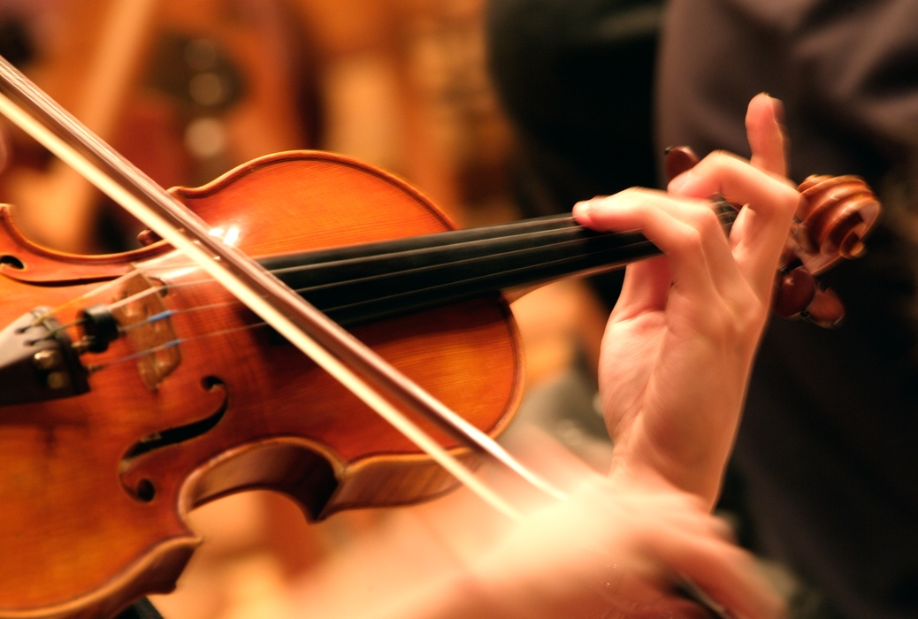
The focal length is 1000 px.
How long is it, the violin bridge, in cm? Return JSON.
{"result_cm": 4.3}

